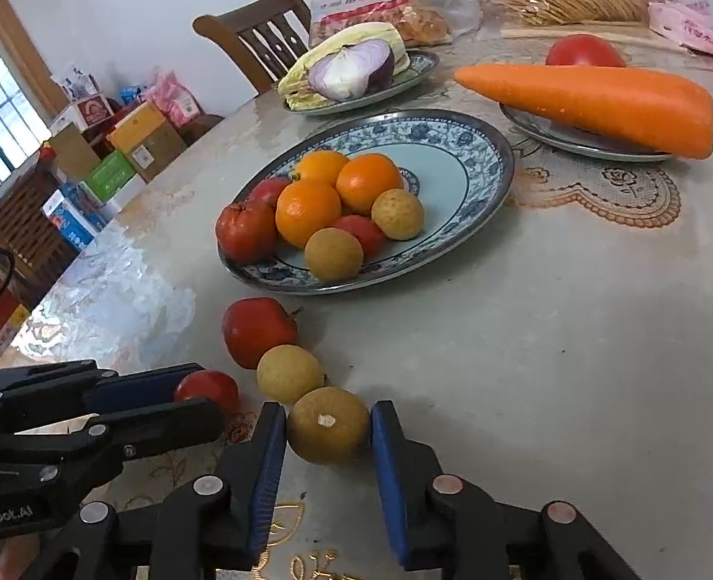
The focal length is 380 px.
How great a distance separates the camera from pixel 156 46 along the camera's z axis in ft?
4.48

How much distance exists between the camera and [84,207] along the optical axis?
50.59 inches

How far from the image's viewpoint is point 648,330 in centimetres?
11.5

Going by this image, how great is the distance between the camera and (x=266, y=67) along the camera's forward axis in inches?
30.09

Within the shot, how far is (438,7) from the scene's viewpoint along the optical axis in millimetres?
431

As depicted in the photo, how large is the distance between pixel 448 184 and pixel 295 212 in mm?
86

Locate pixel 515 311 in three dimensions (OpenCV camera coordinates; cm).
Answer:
(6.4, 0.8, 14.3)

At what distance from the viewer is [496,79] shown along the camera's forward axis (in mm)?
210

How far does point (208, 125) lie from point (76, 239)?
2.572 ft

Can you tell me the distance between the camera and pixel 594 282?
138 millimetres

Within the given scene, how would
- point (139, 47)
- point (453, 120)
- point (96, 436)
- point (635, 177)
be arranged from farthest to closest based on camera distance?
1. point (139, 47)
2. point (453, 120)
3. point (635, 177)
4. point (96, 436)

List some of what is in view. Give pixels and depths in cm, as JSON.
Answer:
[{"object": "tan round fruit", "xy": [329, 423], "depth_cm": 10.7}]

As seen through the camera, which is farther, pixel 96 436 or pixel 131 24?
pixel 131 24

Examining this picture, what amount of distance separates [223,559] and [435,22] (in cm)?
59.2

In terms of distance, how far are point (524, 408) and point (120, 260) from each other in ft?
1.13

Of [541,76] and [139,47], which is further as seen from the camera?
[139,47]

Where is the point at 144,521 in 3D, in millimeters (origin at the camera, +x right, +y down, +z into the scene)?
(-45, 49, 61)

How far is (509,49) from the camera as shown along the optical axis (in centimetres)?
37.4
